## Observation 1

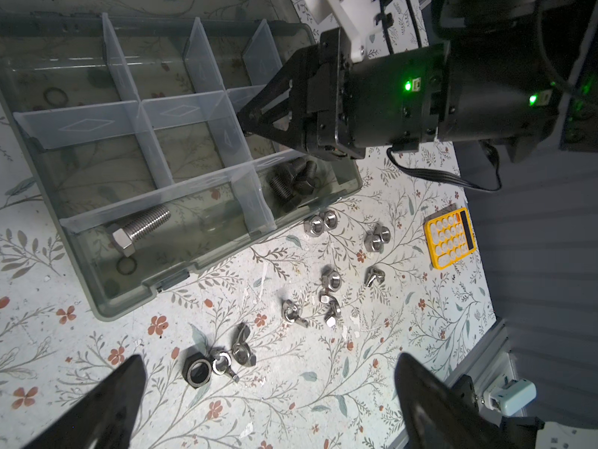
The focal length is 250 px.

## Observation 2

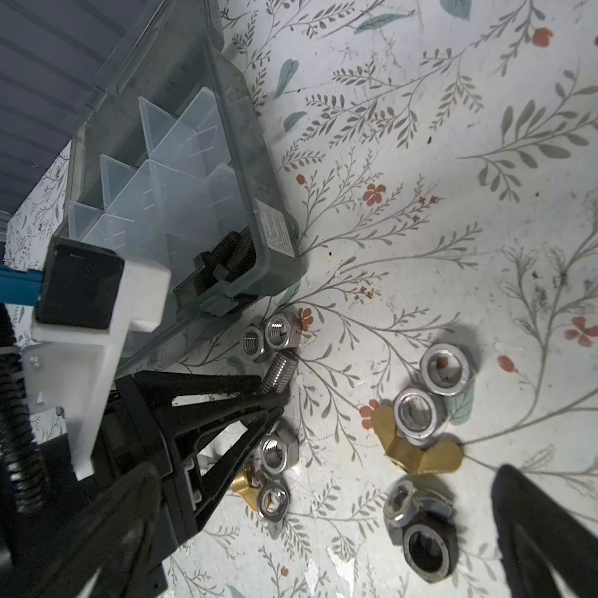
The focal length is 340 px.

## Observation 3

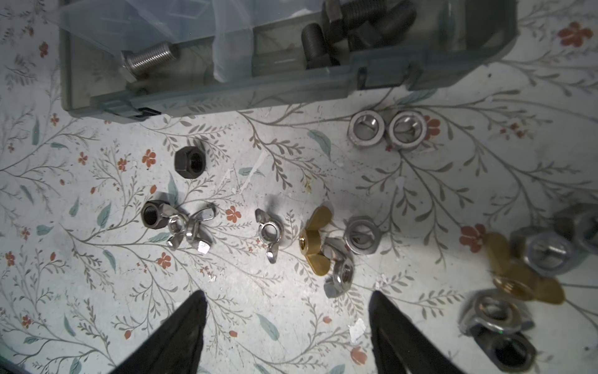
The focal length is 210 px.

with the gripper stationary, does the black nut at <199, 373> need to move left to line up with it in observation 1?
No.
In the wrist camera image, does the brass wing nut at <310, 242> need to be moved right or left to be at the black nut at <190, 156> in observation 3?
left
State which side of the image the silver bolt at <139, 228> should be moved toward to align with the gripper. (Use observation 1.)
right
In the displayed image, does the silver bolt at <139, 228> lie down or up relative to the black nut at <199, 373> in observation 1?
up
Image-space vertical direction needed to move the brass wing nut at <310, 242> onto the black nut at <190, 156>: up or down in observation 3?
up
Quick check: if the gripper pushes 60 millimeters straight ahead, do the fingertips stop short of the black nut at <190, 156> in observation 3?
Yes.
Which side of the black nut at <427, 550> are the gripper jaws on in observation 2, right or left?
left
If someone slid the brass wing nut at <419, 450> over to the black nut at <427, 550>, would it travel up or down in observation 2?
down
